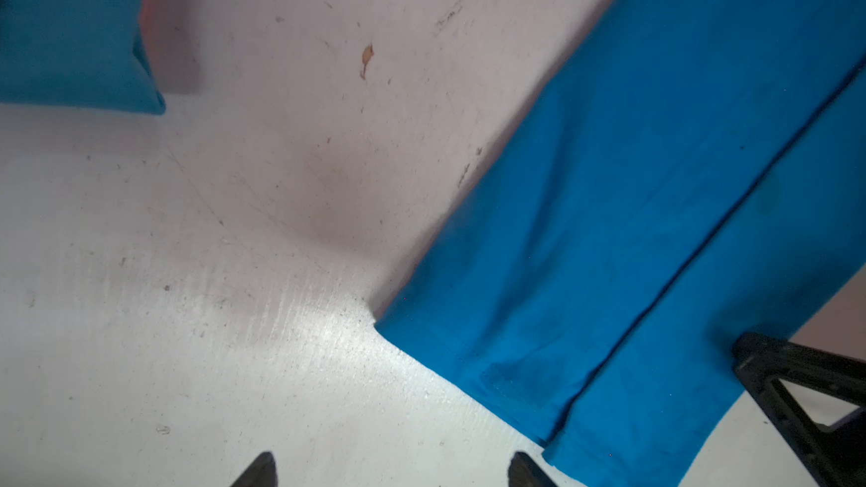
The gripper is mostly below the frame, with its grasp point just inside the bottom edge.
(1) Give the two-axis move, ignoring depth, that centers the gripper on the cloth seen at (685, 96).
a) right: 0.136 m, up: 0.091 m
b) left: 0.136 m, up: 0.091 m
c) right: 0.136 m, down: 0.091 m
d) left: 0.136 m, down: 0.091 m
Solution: a
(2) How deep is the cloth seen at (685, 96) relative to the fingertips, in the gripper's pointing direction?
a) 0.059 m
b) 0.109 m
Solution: b
